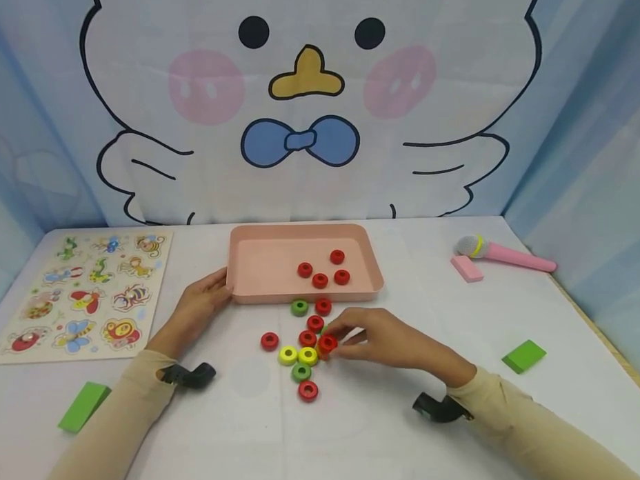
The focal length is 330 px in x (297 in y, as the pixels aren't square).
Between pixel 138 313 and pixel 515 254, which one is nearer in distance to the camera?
pixel 138 313

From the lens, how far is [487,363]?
53.5 centimetres

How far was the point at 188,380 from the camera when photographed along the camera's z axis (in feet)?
1.43

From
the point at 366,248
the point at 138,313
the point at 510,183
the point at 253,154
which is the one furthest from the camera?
the point at 510,183

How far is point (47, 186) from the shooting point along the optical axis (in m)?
0.58

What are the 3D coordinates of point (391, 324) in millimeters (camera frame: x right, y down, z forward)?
(90, 118, 437)

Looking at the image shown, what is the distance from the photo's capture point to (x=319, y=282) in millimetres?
605

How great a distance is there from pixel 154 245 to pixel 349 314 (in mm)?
418

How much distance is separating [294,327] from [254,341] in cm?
7.0

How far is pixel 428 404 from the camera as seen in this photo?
425 millimetres

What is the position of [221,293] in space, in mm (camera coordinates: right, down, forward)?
(-156, 93, 513)

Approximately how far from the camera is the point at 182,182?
61.7 centimetres

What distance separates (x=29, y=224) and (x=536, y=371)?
2.970 feet

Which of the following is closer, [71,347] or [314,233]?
[71,347]

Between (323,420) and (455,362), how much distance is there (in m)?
0.19

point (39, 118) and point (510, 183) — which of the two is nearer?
point (39, 118)

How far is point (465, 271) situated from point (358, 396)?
34.5 centimetres

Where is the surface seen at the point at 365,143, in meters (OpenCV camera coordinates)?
(0.081, -0.194, 0.626)

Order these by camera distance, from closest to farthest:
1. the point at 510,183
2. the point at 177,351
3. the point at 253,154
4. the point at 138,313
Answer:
1. the point at 177,351
2. the point at 138,313
3. the point at 253,154
4. the point at 510,183

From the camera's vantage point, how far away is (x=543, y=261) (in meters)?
0.69

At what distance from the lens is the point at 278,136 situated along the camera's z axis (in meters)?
0.59

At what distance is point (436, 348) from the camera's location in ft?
1.36

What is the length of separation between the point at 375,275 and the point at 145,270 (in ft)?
1.41
